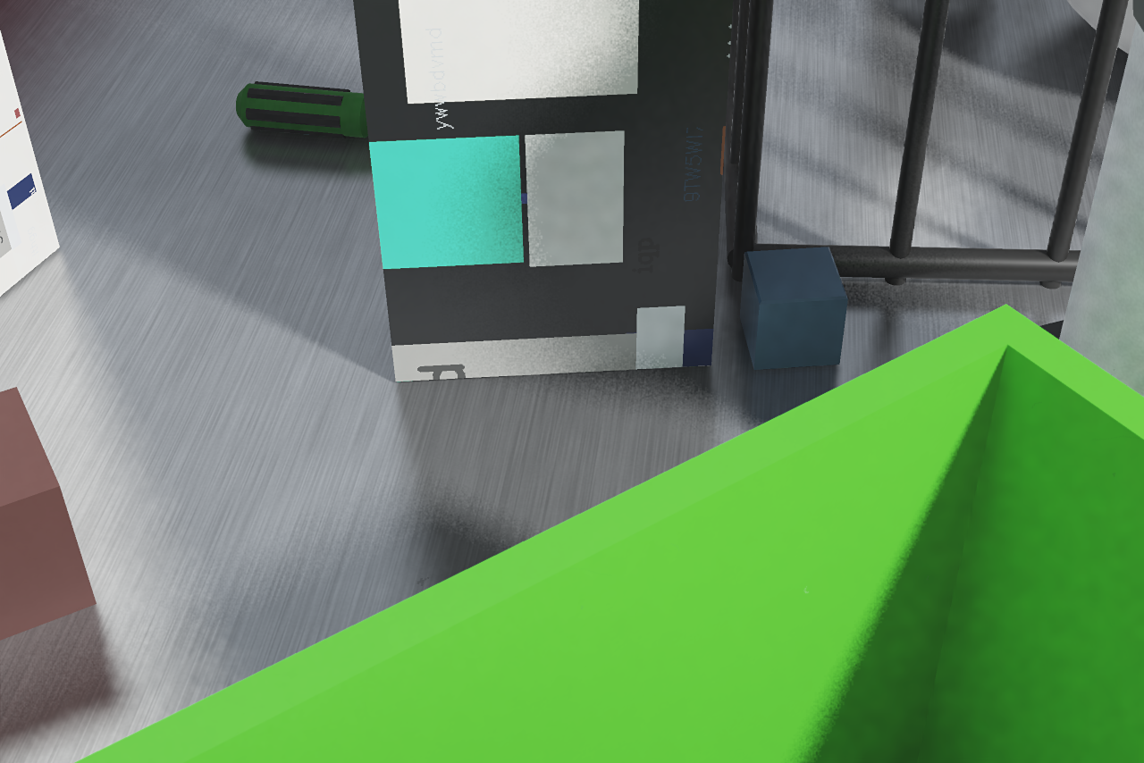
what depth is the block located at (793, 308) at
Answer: around 42.7 centimetres
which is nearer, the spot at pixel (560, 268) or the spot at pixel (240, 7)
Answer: the spot at pixel (560, 268)
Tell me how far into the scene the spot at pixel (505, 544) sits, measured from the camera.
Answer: around 39.0 centimetres
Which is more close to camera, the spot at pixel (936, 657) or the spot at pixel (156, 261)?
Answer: the spot at pixel (936, 657)
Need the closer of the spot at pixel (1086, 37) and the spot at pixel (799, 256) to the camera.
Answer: the spot at pixel (799, 256)
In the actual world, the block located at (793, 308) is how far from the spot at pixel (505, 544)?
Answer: around 10.5 centimetres
